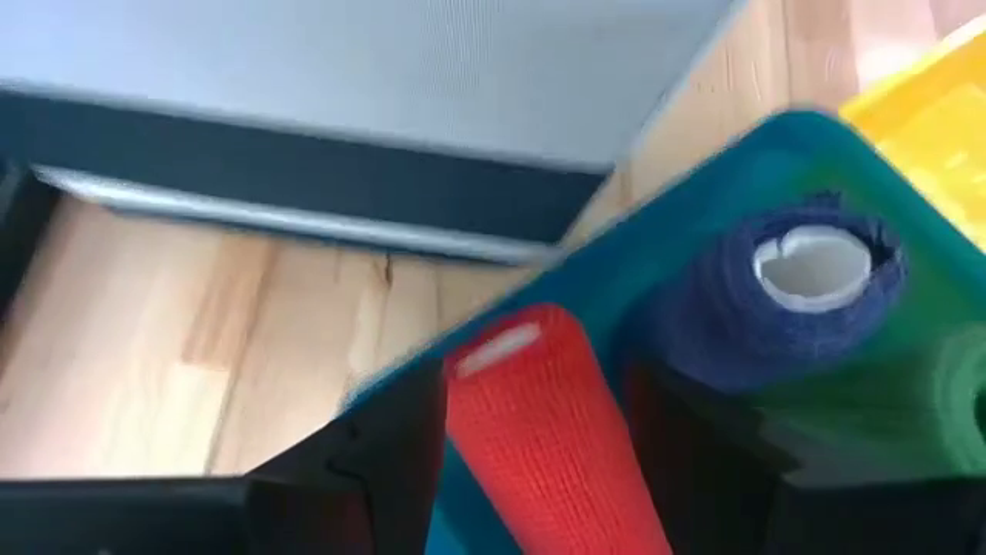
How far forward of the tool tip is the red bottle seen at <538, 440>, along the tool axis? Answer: about 8mm
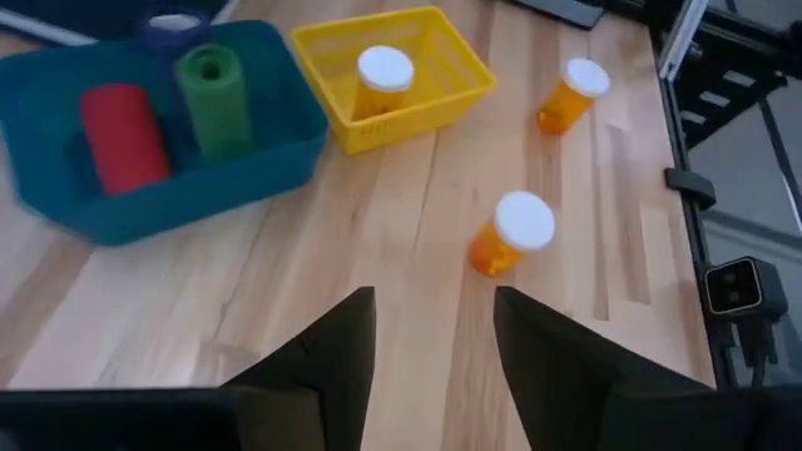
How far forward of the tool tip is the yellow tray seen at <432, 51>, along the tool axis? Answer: about 351mm
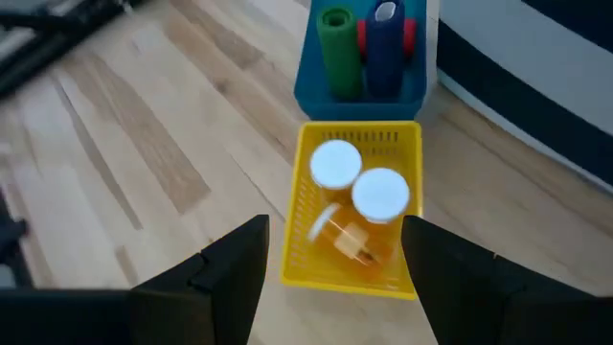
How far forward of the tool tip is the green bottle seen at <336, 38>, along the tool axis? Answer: about 218mm
